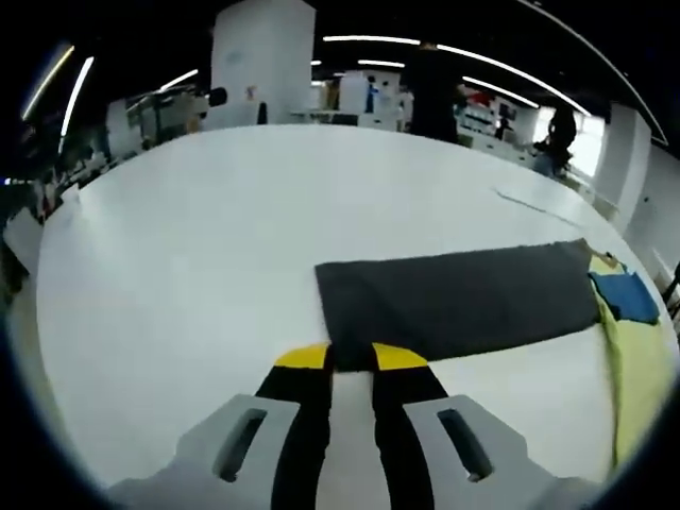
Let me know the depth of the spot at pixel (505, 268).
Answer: 7.4 in
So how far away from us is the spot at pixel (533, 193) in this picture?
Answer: 17.8 in
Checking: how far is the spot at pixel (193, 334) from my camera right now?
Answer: 4.6 in
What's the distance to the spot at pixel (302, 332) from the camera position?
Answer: 5.1 in
